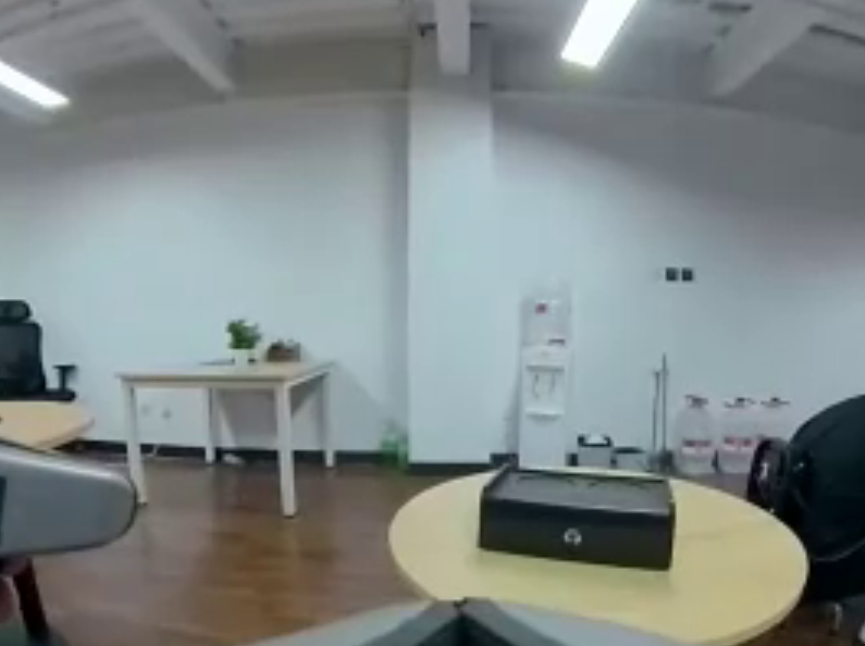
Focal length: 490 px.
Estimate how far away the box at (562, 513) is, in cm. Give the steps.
Real size ~ 23.8 cm
Endpoints: (480, 505), (675, 526)
Size in the image = sqrt((675 - 480)**2 + (526 - 505)**2) = 196 px
Depth = focal length * real size / size in the image = 490 * 23.8 / 196 = 59.5 cm
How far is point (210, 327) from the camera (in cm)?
333.2
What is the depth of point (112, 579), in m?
1.69
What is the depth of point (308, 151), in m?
3.18
